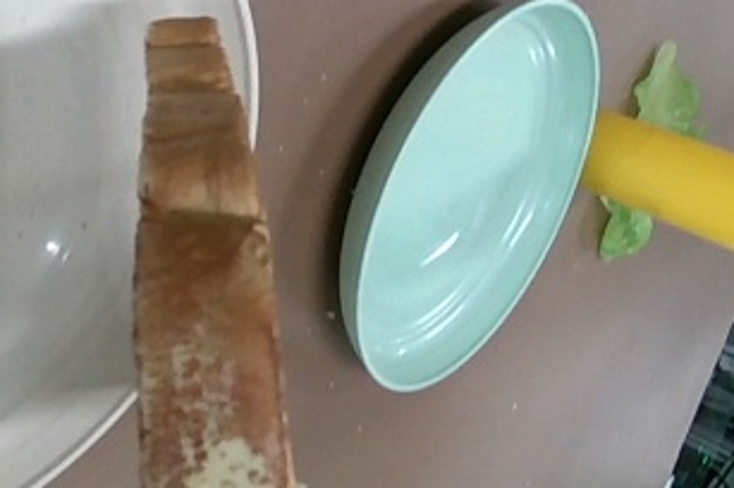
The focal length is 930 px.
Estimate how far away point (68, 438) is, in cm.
28.4
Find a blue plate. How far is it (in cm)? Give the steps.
Location: (469, 180)
Edges: (374, 371), (559, 0)
Span in the image = √((559 - 374)² + (371 - 0)²) = 415 px
Physical span ≈ 19.4 cm
Distance = focal length · physical span / span in the image = 930 · 19.4 / 415 = 43.5 cm
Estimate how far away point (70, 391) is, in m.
0.29
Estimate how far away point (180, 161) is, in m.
0.13
